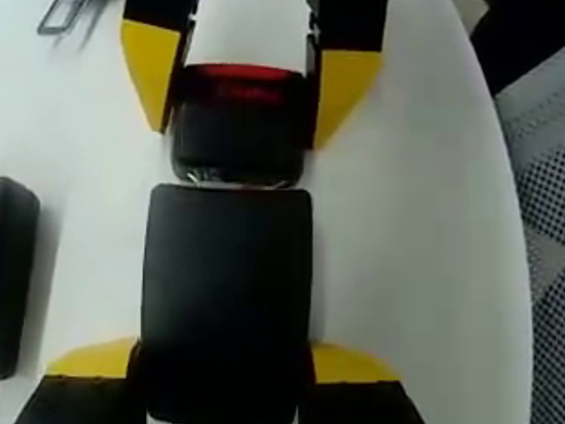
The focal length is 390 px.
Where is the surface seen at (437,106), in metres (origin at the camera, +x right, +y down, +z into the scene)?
(0.077, -0.048, 0.173)

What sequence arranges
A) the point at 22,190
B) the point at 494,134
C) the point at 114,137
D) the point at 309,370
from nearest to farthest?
the point at 309,370 → the point at 22,190 → the point at 114,137 → the point at 494,134

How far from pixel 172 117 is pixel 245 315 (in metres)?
0.078

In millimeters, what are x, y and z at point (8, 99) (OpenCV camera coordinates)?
(-126, -50, 141)

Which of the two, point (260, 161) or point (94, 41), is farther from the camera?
point (94, 41)

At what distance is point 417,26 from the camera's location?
0.624ft

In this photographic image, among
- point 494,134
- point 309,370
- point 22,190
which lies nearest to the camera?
point 309,370

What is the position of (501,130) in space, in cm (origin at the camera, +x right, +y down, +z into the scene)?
(11.6, -3.7, 17.6)

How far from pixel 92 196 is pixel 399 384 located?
122 millimetres

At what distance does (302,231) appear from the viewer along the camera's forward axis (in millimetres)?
111

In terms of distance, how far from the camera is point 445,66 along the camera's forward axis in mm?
183

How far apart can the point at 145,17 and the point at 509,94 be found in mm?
183

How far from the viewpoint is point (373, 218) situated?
14.9 centimetres

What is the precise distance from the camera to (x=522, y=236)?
0.516ft

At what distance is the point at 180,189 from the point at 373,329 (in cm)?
8.5

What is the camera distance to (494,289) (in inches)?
5.78

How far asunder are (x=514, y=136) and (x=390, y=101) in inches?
2.91

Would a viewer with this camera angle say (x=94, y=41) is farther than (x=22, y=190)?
Yes

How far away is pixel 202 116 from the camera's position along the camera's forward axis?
0.131 meters

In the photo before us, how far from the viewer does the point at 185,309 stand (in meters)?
0.100

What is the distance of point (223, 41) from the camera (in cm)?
16.7

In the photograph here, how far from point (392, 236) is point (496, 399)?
3.43 inches
